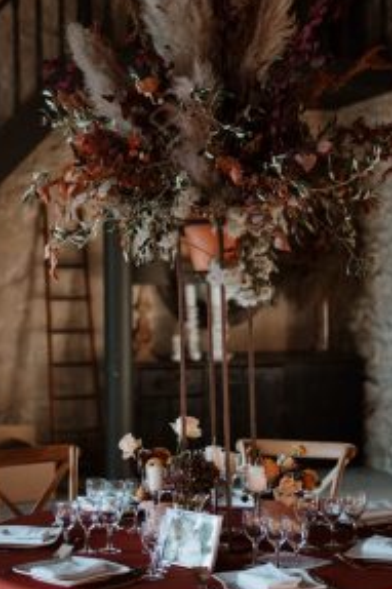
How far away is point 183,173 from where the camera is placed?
3335 mm

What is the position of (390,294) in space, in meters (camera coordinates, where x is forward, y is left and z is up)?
(9.17, -1.45, 0.00)

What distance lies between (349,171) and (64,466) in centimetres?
176

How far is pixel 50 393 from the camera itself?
9.22 meters

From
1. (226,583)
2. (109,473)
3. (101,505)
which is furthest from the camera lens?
(109,473)

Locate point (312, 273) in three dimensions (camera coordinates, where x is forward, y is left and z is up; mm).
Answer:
(9755, -926, 162)

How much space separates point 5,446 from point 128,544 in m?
4.98

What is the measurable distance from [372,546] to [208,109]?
1295 mm

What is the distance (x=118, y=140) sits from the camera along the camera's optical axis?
338 cm

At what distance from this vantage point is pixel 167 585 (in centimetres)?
310

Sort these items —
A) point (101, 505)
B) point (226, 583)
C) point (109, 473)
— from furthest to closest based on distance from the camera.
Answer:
point (109, 473) > point (101, 505) > point (226, 583)

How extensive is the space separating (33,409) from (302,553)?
6.23 m

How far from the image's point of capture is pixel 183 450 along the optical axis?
3.65 metres

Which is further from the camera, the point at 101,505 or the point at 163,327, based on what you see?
the point at 163,327

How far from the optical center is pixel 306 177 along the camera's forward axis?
3484 mm

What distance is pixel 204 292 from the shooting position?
9.53 m

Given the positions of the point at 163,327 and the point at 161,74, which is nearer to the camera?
the point at 161,74

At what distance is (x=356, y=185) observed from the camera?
12.5 feet

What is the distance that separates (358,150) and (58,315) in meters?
6.26

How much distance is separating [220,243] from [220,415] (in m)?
5.62

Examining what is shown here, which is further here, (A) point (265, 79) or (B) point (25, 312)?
(B) point (25, 312)

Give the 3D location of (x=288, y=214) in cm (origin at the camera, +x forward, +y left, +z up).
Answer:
(348, -26, 23)

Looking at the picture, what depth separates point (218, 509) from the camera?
3832 mm
